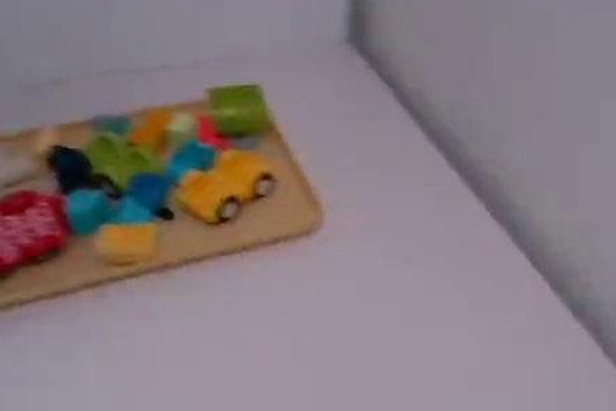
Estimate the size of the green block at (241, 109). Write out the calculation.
Physical span ~ 6.4 cm
Endpoints: (209, 113), (266, 107)
Apparent span = sqrt((266 - 209)**2 + (113 - 107)**2) = 57 px
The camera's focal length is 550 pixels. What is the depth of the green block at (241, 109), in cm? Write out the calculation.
Depth = focal length * physical span / apparent span = 550 * 6.4 / 57 = 61.8 cm
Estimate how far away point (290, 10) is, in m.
0.78
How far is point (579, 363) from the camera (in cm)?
43.5
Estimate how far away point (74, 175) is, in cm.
53.4
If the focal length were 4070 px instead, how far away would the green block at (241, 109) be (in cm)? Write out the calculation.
Depth = focal length * physical span / apparent span = 4070 * 6.4 / 57 = 457.0 cm
